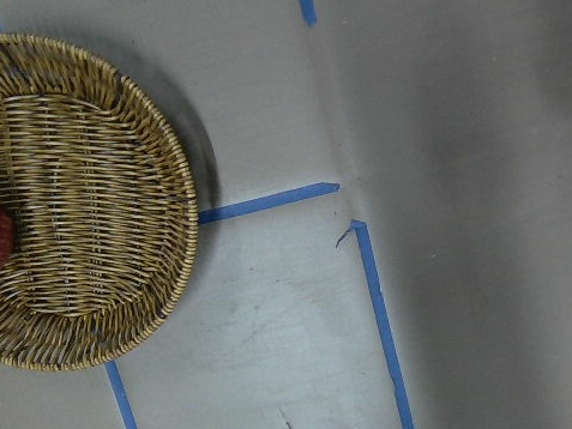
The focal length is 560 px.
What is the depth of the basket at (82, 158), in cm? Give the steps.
Physical span ~ 23.3 cm
Opposite edges: (83, 50), (83, 367)
Span in pixels = 367 - 50 = 317 px
Depth = focal length * physical span / span in pixels = 560 * 23.3 / 317 = 41.2 cm
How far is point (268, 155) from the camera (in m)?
0.43
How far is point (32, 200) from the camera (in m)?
0.44
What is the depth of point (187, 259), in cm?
41.1
